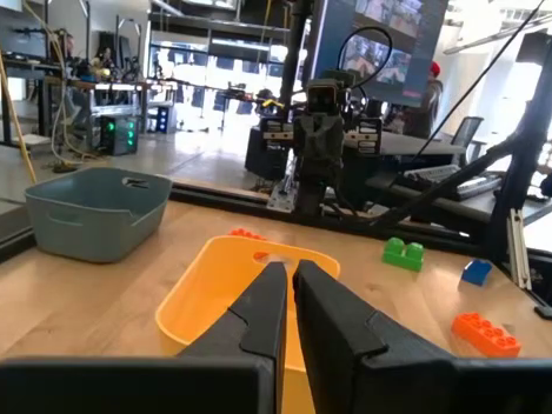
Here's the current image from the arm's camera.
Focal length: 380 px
> How far forward must the end effector still travel before its fingertips draw level with the orange block @ (491, 340)?
A: 25.5 centimetres
B: 8.6 centimetres
C: 14.8 centimetres
A
> What lateral offset do the fingertips have to make up to be aligned with the yellow bin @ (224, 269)?
A: right by 4.6 centimetres
B: left by 4.6 centimetres
B
> Along the direction of approach, how far does the yellow bin lie ahead of the tips?
A: 29.2 centimetres
B: 2.8 centimetres
C: 6.1 centimetres
D: 13.3 centimetres
A
> The orange block @ (491, 340) - right of the hand or not?
A: Yes
B: No
A
